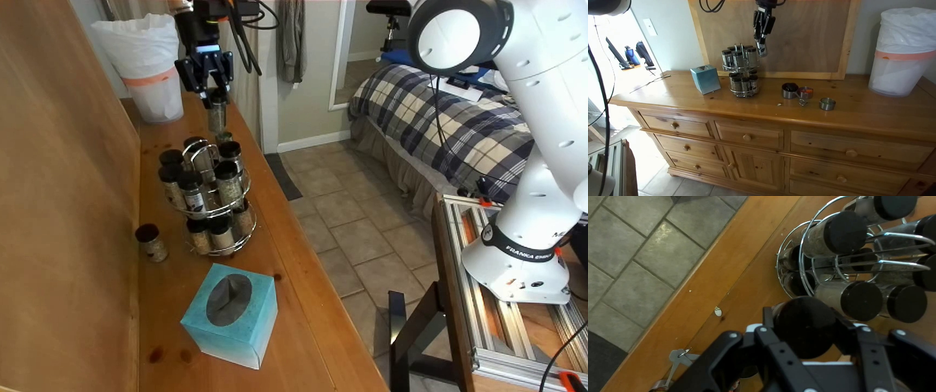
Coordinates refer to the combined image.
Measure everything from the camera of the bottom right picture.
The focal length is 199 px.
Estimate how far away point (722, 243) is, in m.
0.414
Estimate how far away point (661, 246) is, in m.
1.193
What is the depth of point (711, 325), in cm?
42.7
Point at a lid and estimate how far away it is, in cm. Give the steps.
Pixel: (805, 332)
Edges: (784, 302), (830, 347)
Size in pixels = √((830 − 784)² + (347 − 302)²) = 64 px
True size ≈ 4.5 cm
Depth = focal length × true size ÷ size in pixels = 199 × 4.5 ÷ 64 = 14.0 cm
